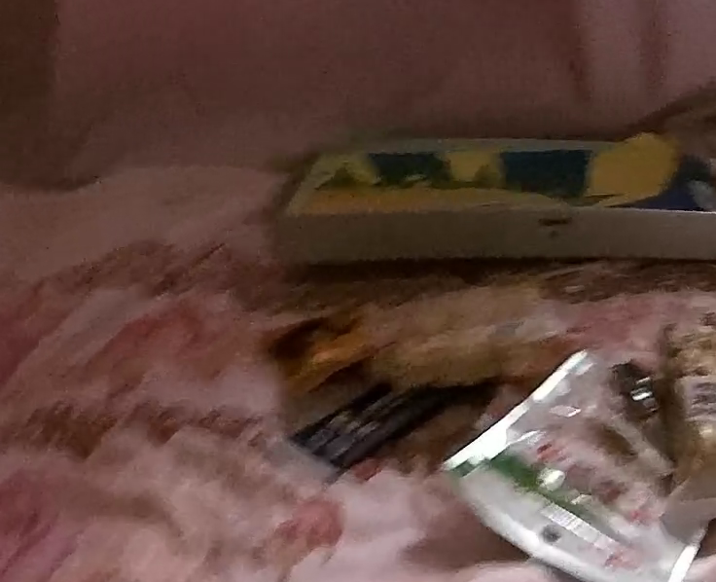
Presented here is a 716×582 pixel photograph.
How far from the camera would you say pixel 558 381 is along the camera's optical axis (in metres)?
0.334

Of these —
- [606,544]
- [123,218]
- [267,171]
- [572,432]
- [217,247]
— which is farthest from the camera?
[267,171]

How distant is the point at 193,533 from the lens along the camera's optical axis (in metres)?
0.280

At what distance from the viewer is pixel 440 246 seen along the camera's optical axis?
479mm

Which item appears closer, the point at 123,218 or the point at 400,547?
the point at 400,547

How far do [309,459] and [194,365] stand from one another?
0.119 metres

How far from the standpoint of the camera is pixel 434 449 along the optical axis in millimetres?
333

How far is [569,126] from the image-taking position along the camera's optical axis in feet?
2.423

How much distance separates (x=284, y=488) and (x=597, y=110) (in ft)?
1.912

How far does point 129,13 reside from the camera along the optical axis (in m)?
0.752

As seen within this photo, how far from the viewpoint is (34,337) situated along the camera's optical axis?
46.1 cm

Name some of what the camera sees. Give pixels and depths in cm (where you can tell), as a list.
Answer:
- dark wrapper (373, 421): 34.3 cm
- box (528, 207)
- pouch (577, 504): 25.9 cm

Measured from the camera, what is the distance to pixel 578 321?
1.419 ft

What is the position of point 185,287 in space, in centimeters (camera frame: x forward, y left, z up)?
(49.4, 11.9, 0.4)

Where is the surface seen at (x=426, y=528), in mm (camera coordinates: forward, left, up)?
(279, -28, -95)

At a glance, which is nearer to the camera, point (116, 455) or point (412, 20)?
point (116, 455)

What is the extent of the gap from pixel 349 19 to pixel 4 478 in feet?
2.073

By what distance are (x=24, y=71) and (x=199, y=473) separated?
669 millimetres
